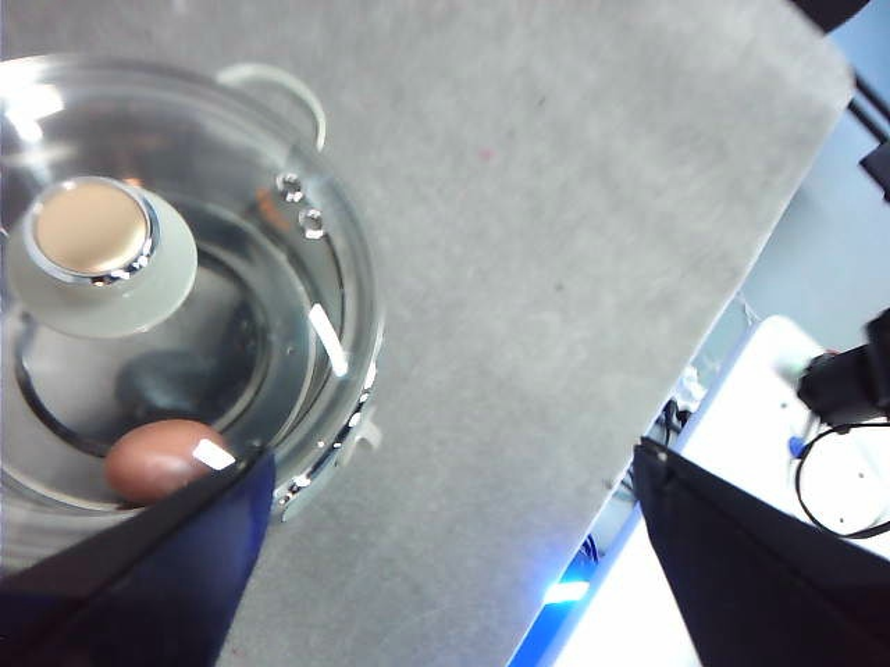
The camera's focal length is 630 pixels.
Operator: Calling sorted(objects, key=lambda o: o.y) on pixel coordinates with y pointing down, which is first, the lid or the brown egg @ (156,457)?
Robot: The lid.
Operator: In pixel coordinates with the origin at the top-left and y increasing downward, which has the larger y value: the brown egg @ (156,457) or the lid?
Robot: The brown egg.
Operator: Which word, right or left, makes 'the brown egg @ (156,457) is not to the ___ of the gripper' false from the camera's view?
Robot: Left.
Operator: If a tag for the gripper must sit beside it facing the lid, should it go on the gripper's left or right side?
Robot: Left.
